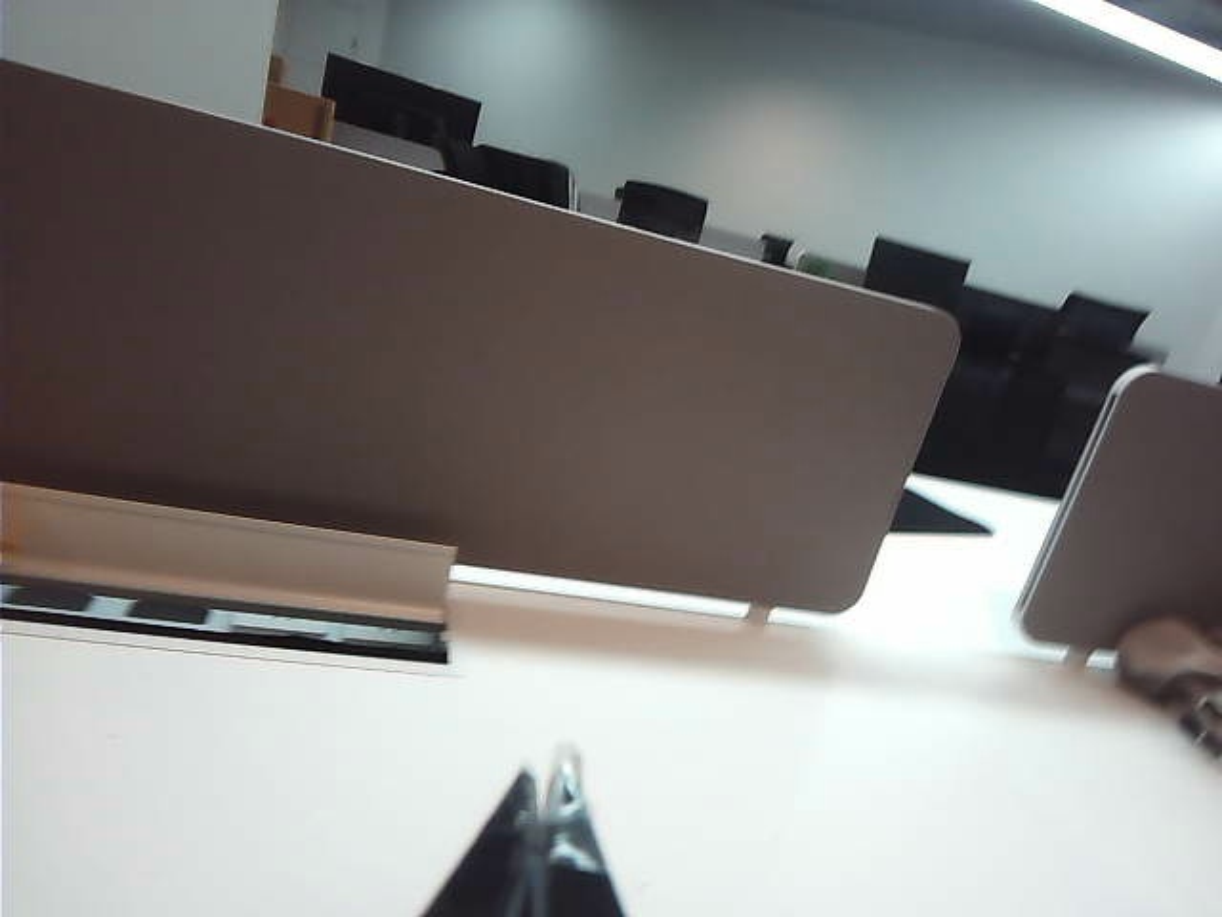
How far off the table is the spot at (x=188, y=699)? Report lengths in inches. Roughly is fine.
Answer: 0 in.
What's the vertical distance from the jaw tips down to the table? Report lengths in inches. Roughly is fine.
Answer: 12 in.
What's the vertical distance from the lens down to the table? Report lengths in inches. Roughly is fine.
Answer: 14 in.
